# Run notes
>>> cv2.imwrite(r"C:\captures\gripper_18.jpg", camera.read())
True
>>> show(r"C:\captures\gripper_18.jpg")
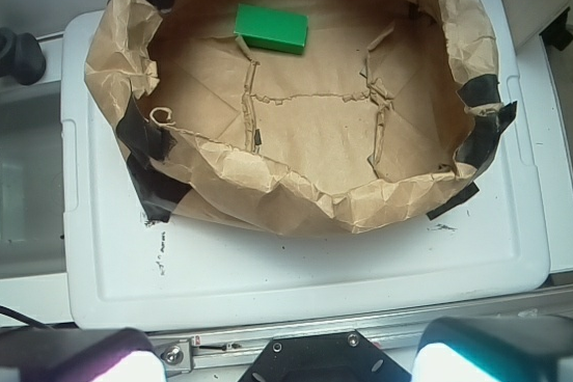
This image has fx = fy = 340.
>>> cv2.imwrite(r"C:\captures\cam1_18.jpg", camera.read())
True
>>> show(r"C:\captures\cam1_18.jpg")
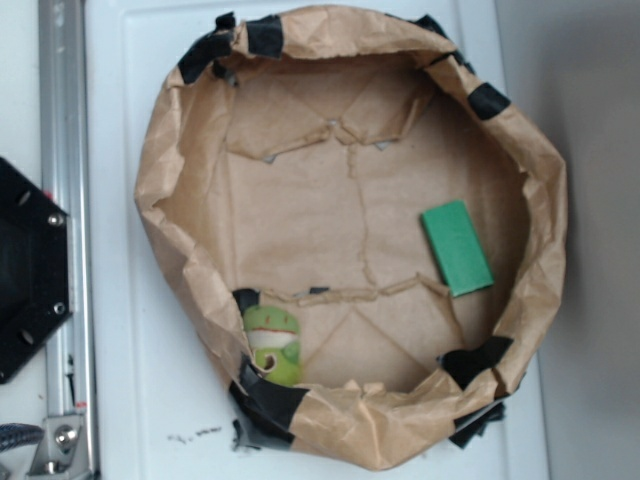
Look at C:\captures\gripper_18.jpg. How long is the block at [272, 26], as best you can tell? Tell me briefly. Somewhere around 6.2 cm.
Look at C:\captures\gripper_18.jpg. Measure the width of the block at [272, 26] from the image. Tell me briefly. Somewhere near 3.6 cm.
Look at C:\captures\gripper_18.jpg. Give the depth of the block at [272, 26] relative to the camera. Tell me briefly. About 28.9 cm from the camera.
